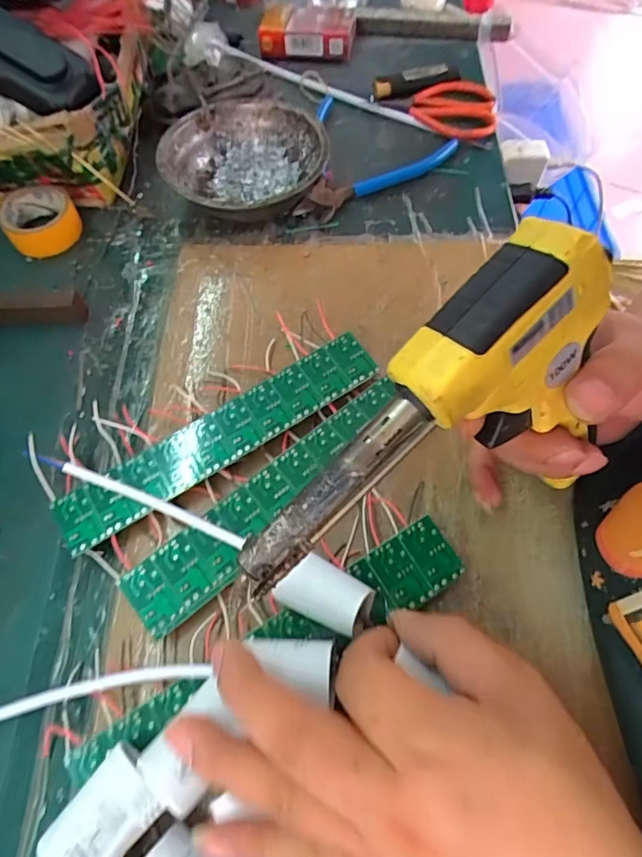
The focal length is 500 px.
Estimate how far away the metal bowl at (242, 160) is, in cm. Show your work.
Edges: (155, 158), (329, 158)
True size ~ 13.8 cm
Apparent size = 329 - 155 = 174 px
Depth = focal length * true size / apparent size = 500 * 13.8 / 174 = 39.7 cm
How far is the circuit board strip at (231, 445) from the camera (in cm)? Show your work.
Edges: (63, 532), (366, 350)
True size ~ 21.3 cm
Apparent size = sqrt((366 - 63)**2 + (532 - 350)**2) = 353 px
Depth = focal length * true size / apparent size = 500 * 21.3 / 353 = 30.2 cm
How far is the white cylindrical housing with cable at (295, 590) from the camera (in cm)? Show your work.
Edges: (44, 457), (362, 628)
True size ~ 18.4 cm
Apparent size = sqrt((362 - 44)**2 + (628 - 457)**2) = 361 px
Depth = focal length * true size / apparent size = 500 * 18.4 / 361 = 25.5 cm
